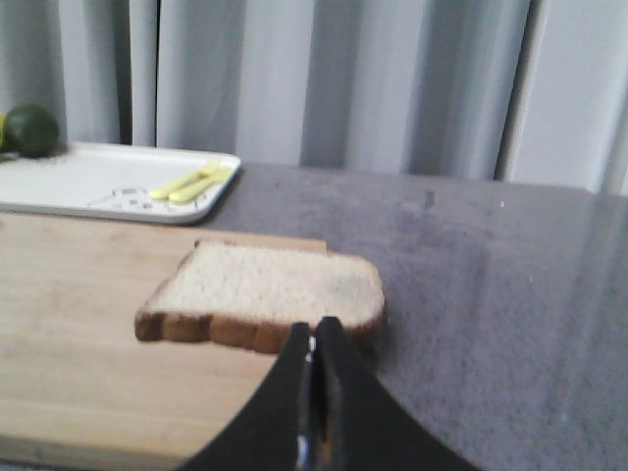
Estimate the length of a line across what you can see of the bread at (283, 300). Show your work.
Physical span ≈ 13.5 cm
Endpoints: (157, 289), (382, 310)
Span in the image = sqrt((382 - 157)^2 + (310 - 289)^2) = 226 px
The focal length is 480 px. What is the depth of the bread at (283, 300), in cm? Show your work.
Distance = focal length * physical span / span in the image = 480 * 13.5 / 226 = 28.7 cm
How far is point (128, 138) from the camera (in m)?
0.779
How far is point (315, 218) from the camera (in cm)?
53.1
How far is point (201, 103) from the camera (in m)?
0.755
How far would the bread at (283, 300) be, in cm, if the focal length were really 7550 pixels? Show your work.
Distance = focal length * physical span / span in the image = 7550 * 13.5 / 226 = 451.0 cm
